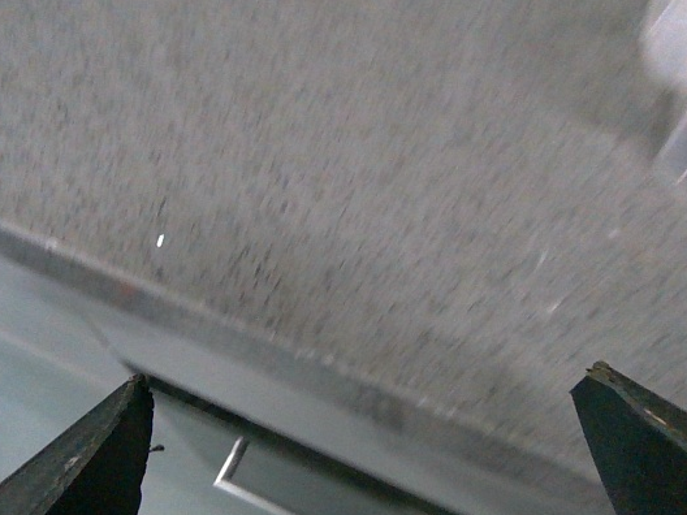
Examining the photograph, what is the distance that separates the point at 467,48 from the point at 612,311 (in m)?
0.163

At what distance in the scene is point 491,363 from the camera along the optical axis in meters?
0.186

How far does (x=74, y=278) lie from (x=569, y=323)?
205mm

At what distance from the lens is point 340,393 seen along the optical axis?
0.650 ft

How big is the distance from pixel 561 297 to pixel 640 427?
12.3 centimetres

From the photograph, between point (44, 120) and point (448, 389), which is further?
point (44, 120)

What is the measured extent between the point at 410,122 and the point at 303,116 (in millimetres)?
51

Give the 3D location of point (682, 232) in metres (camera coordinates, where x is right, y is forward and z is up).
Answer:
(0.139, 0.221, 0.010)

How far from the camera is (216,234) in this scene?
212mm

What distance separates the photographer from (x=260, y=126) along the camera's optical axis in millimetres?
248

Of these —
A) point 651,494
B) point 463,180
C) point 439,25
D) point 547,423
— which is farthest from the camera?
point 439,25

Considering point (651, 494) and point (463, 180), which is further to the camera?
point (463, 180)

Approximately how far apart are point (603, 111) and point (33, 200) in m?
0.269

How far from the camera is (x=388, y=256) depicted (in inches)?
8.20

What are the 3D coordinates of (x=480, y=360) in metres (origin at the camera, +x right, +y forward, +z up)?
(0.049, 0.186, -0.037)

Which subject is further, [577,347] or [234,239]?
[234,239]

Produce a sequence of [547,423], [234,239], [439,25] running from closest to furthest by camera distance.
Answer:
1. [547,423]
2. [234,239]
3. [439,25]

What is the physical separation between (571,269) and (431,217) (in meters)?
0.058

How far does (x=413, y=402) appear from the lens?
0.184 m

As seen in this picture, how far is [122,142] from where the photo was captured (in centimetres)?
24.0

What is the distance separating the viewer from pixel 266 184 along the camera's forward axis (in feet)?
0.747

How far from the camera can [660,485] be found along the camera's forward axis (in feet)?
0.259

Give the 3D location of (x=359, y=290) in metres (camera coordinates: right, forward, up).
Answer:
(0.006, 0.199, -0.013)
